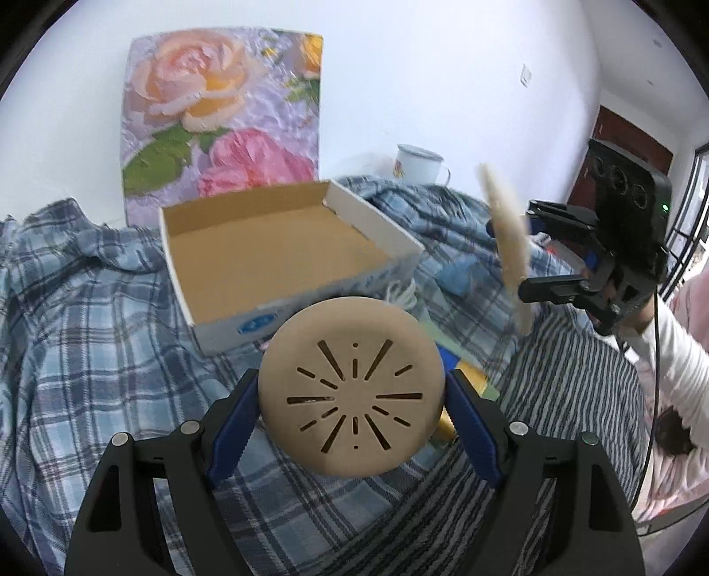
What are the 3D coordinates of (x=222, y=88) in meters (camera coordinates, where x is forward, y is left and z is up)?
(0.254, 0.180, 0.287)

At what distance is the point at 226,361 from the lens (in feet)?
0.588

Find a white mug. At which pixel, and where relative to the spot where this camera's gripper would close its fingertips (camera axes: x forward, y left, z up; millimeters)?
(419, 162), offset (371, -134, 317)

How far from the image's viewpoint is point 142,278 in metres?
0.216

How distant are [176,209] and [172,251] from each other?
0.048 metres

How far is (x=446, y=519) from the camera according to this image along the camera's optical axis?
0.108 metres

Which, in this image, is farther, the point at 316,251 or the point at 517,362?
the point at 316,251

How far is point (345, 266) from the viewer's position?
29.7 cm

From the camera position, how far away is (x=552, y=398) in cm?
17.9

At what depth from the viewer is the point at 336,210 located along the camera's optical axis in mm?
374

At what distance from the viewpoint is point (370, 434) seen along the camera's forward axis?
0.332ft

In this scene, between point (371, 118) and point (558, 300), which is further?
point (371, 118)

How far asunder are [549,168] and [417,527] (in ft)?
7.189

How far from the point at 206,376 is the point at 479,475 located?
16.3 centimetres

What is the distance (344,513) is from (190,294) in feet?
0.698

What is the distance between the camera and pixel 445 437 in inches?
6.47

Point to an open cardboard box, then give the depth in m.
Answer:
(275,262), 0.275 m

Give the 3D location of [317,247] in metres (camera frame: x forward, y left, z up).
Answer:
(0.311, 0.044, 0.060)
